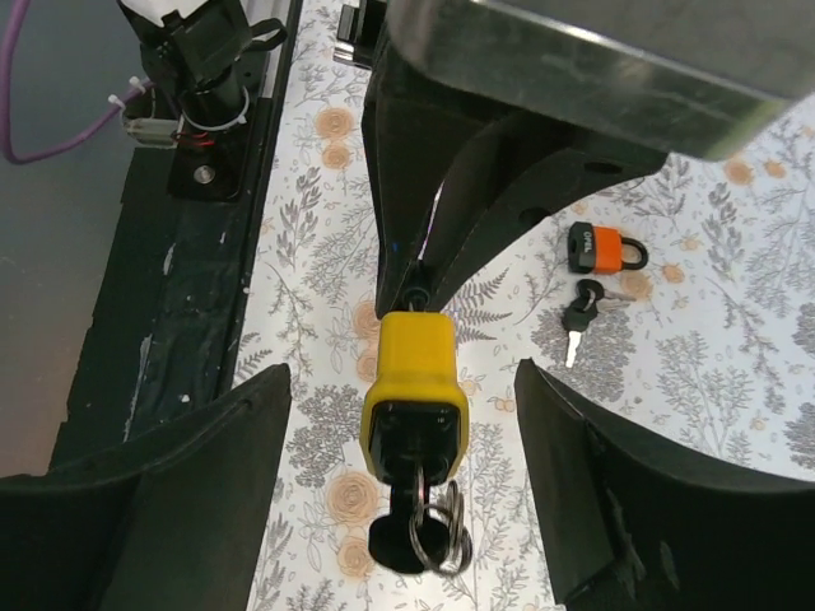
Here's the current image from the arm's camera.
Fingertips to the yellow padlock: how far? No need to be exact.
About 2 cm.
Robot, how far forward along the gripper's pointing direction is the key at (581, 311) from your fingertips? No need to be exact.
About 20 cm.
How far is the key at (581, 311) laterally from where the fingertips are? No need to be exact.
Right: 15 cm.
